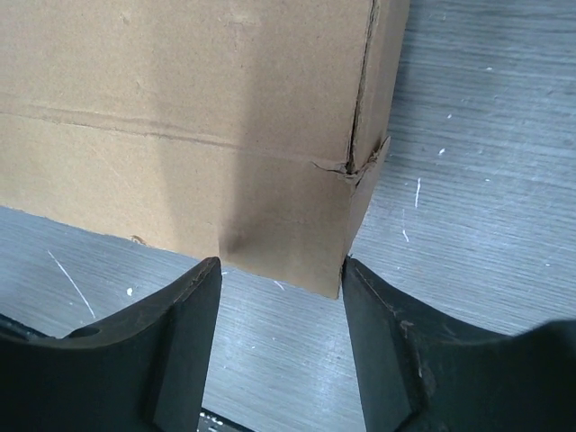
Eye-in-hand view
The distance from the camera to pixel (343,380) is 26.6 centimeters.
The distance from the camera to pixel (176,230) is 15.7 centimeters.
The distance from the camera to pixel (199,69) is 12.1 centimeters.
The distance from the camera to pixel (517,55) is 15.4 centimeters.
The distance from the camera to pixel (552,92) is 15.4 centimeters.
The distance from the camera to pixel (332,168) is 11.7 centimeters.
